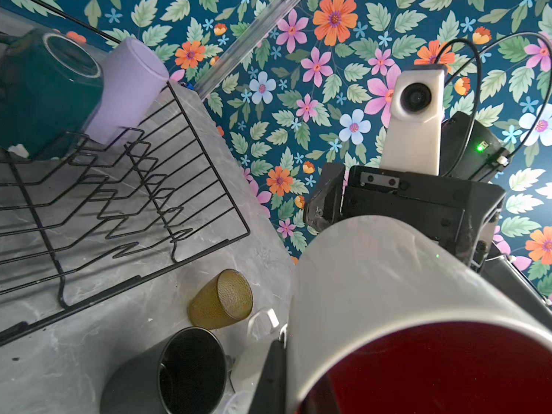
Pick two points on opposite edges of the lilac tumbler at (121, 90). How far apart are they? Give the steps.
Actual size ≈ 14.4 cm
Edge pixels: (90, 138), (149, 48)
Apparent size = √((149 - 90)² + (138 - 48)²) = 108 px
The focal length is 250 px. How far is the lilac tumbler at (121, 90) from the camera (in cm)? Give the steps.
Distance from the camera = focal length × actual size / apparent size = 250 × 14.4 / 108 = 33.3 cm
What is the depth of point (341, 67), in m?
0.687
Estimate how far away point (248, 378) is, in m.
0.355
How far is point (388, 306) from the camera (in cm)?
6.3
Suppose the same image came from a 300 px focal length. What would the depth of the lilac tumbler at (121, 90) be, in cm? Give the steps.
Distance from the camera = focal length × actual size / apparent size = 300 × 14.4 / 108 = 40.0 cm
